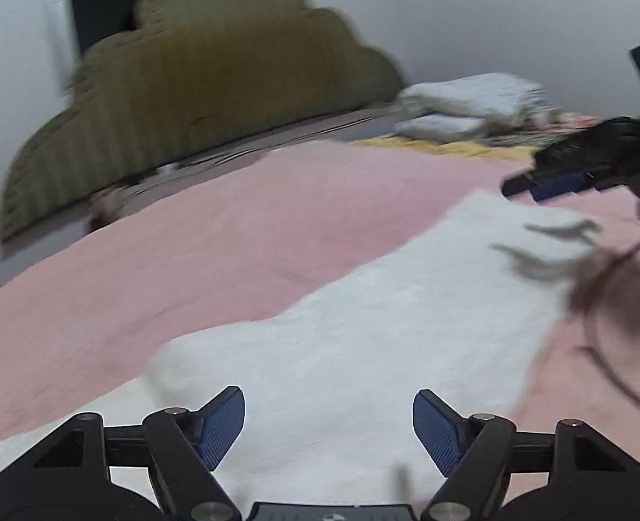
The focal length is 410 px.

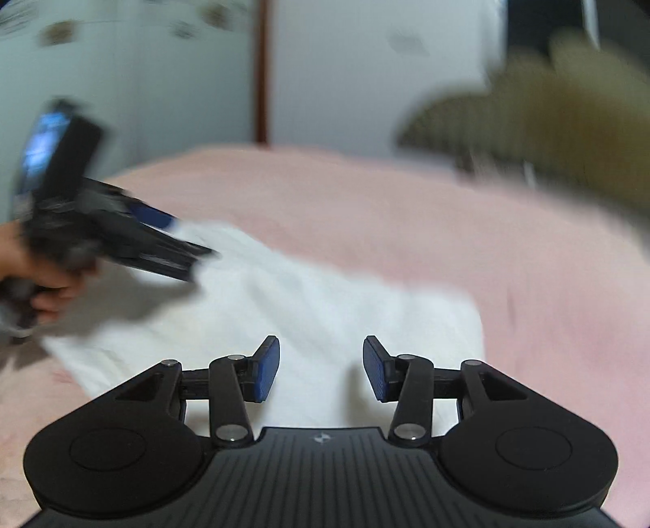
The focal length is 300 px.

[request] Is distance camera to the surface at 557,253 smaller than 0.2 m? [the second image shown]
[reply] No.
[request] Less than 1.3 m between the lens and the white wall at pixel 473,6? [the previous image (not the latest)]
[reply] No.
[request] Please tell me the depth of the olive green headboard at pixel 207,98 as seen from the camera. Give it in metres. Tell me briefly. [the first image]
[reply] Depth: 1.55 m.
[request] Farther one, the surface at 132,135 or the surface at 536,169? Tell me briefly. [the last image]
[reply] The surface at 536,169 is deeper.
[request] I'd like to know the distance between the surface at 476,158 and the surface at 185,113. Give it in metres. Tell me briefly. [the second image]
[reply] The distance is about 1.35 m.
